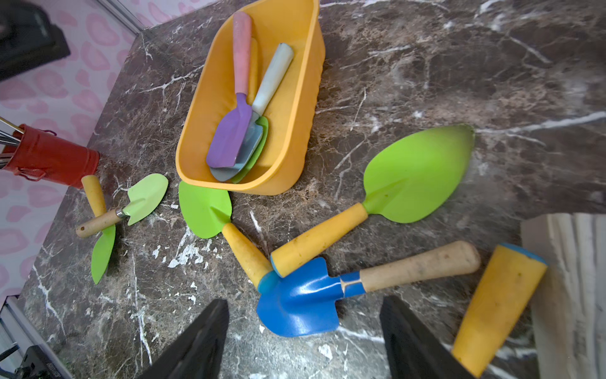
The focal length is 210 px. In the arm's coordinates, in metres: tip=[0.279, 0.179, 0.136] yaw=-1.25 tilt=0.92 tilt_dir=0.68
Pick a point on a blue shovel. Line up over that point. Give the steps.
Blue shovel: at (295, 308)
Going straight down, the gripper lands at: (352, 296)
Error right in the picture ≈ -0.059 m
Error up in the picture ≈ -0.013 m
Picture right, in the arm's axes = (cos(yaw), sin(yaw)) = (cos(-1.25), sin(-1.25)) = (0.315, -0.949)
Picture up, in the arm's axes = (-sin(yaw), cos(yaw)) = (0.949, 0.315)
Move = error right × picture right + error up × picture up = -0.059 × (0.315, -0.949) + (-0.013) × (0.949, 0.315) = (-0.031, 0.052) m
Goal = tip + move = (0.279, 0.179) + (-0.031, 0.052) = (0.248, 0.231) m
Distance to move = √((-0.031)² + 0.052²) = 0.061 m
Lined up to begin with (within 0.02 m)? 0.061 ≥ 0.02, so no
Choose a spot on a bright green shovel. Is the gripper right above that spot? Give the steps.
Bright green shovel: at (413, 174)
Going straight down, the gripper lands at: (352, 296)
Error right in the picture ≈ 0.065 m
Error up in the picture ≈ 0.102 m
Picture right, in the arm's axes = (cos(yaw), sin(yaw)) = (cos(-1.25), sin(-1.25)) = (0.315, -0.949)
Picture up, in the arm's axes = (-sin(yaw), cos(yaw)) = (0.949, 0.315)
Move = error right × picture right + error up × picture up = 0.065 × (0.315, -0.949) + 0.102 × (0.949, 0.315) = (0.117, -0.030) m
Goal = tip + move = (0.279, 0.179) + (0.117, -0.030) = (0.396, 0.149) m
Distance to move = √(0.117² + (-0.030)²) = 0.121 m
Lined up (within 0.02 m)? 0.121 ≥ 0.02, so no
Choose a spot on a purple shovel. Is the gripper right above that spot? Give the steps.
Purple shovel: at (228, 138)
Going straight down, the gripper lands at: (352, 296)
Error right in the picture ≈ -0.148 m
Error up in the picture ≈ 0.178 m
Picture right, in the arm's axes = (cos(yaw), sin(yaw)) = (cos(-1.25), sin(-1.25)) = (0.315, -0.949)
Picture up, in the arm's axes = (-sin(yaw), cos(yaw)) = (0.949, 0.315)
Move = error right × picture right + error up × picture up = -0.148 × (0.315, -0.949) + 0.178 × (0.949, 0.315) = (0.122, 0.197) m
Goal = tip + move = (0.279, 0.179) + (0.122, 0.197) = (0.401, 0.376) m
Distance to move = √(0.122² + 0.197²) = 0.232 m
Lined up (within 0.02 m)? 0.232 ≥ 0.02, so no
